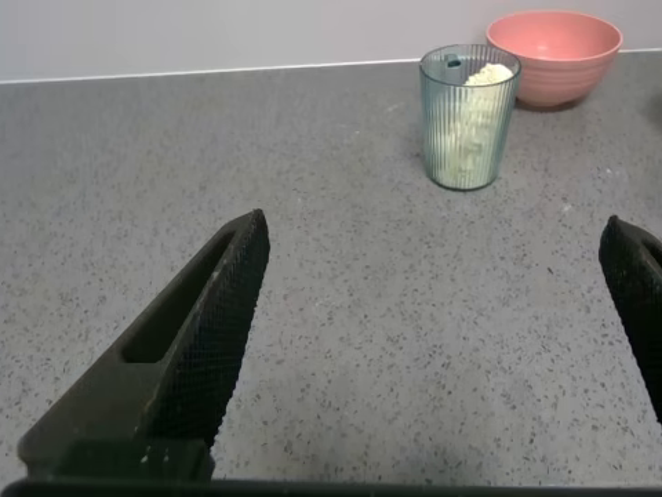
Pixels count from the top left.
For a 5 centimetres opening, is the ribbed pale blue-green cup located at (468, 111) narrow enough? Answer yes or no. no
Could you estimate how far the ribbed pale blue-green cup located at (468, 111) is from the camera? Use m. The camera sees the ribbed pale blue-green cup located at (468, 111) at a depth of 0.361 metres.
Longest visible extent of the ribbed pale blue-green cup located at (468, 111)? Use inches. The object referred to as the ribbed pale blue-green cup located at (468, 111) is roughly 5.1 inches long.
